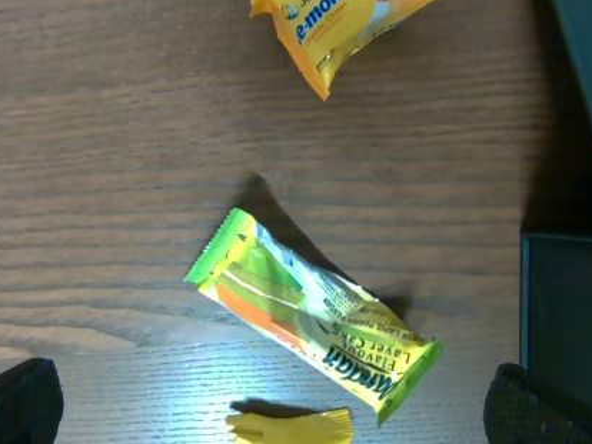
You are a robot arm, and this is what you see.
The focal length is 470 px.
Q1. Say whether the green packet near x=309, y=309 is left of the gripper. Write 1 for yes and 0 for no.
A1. 0

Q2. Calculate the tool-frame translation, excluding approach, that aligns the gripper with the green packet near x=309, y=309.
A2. 0.020 m to the right and 0.064 m down

